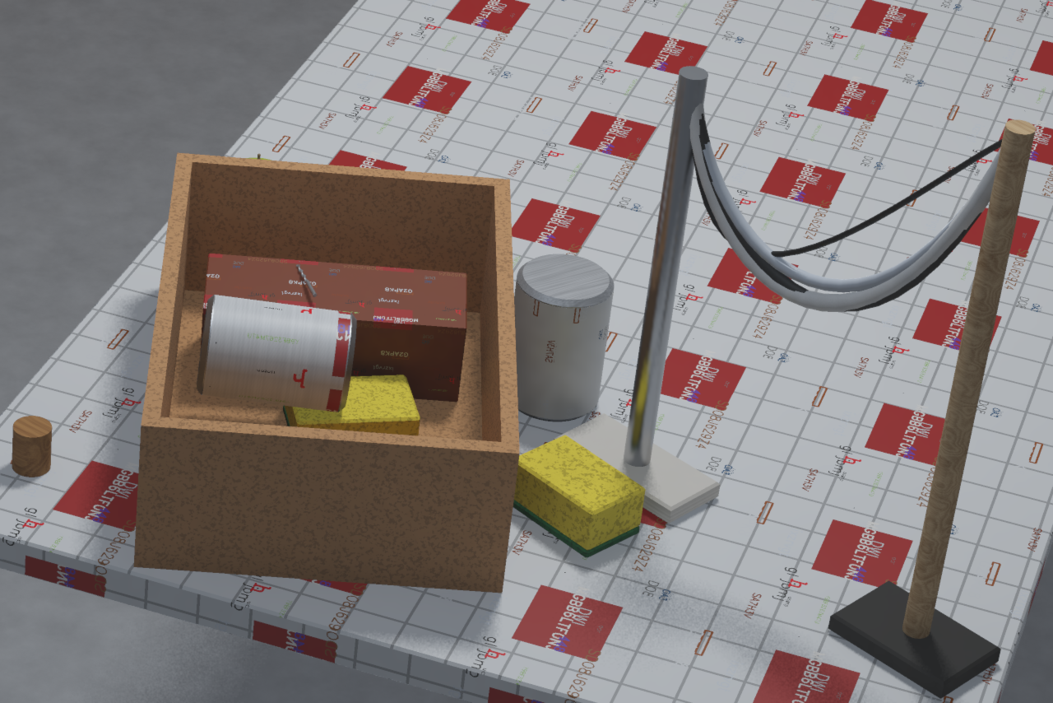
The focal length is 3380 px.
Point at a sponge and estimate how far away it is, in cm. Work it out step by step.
Pixel: (577, 496)
Opposite edges: (552, 534), (602, 459)
Size in the image = √((602 − 552)² + (534 − 459)²) = 90 px
True size ≈ 6.6 cm
Depth = focal length × true size ÷ size in the image = 3380 × 6.6 ÷ 90 = 247.9 cm
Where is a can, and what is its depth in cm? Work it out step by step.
Pixel: (276, 353)
Opposite edges: (202, 344), (352, 363)
Size in the image = √((352 − 202)² + (363 − 344)²) = 151 px
True size ≈ 11.0 cm
Depth = focal length × true size ÷ size in the image = 3380 × 11.0 ÷ 151 = 246.2 cm
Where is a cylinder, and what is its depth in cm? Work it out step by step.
Pixel: (31, 446)
Opposite edges: (31, 477), (32, 416)
Size in the image = √((32 − 31)² + (477 − 416)²) = 61 px
True size ≈ 4.4 cm
Depth = focal length × true size ÷ size in the image = 3380 × 4.4 ÷ 61 = 243.8 cm
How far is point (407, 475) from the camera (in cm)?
233.7
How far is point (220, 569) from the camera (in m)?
2.377
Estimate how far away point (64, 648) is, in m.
3.804
